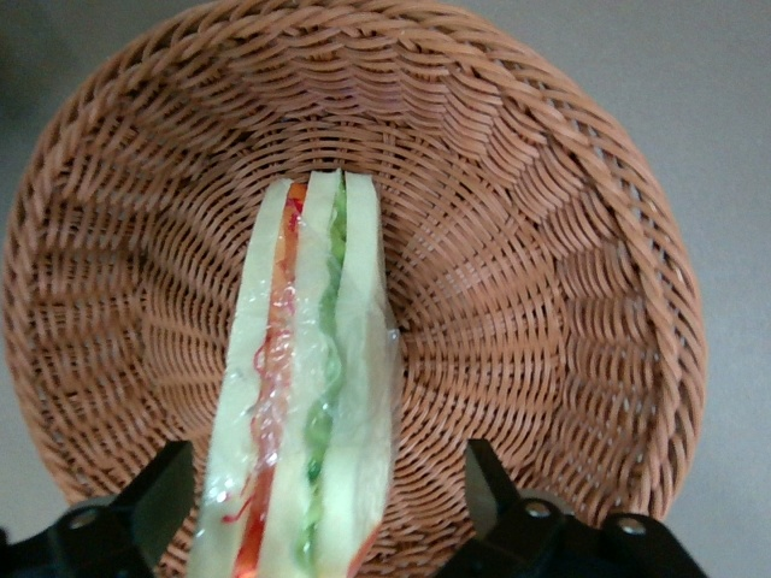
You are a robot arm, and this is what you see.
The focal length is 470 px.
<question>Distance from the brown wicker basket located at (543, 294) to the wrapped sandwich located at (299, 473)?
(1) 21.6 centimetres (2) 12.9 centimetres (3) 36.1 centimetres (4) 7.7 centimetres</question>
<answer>(2) 12.9 centimetres</answer>
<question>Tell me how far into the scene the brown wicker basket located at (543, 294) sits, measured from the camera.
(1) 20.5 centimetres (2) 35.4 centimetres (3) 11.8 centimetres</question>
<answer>(1) 20.5 centimetres</answer>
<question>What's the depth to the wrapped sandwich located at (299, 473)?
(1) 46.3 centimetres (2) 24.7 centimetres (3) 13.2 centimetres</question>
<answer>(3) 13.2 centimetres</answer>
